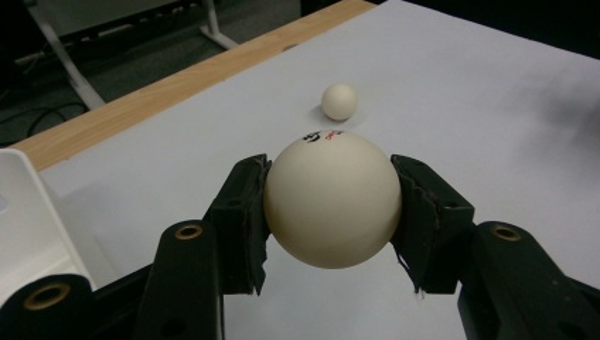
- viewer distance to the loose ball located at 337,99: 32.9 centimeters.
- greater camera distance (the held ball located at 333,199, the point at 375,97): The point at 375,97.
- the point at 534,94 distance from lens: 38.5 centimeters.
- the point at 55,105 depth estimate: 144.1 centimeters.
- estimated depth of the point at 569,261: 24.0 centimeters.
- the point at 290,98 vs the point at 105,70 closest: The point at 290,98.
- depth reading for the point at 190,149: 32.4 centimeters.
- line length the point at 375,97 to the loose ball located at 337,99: 7.8 centimeters.
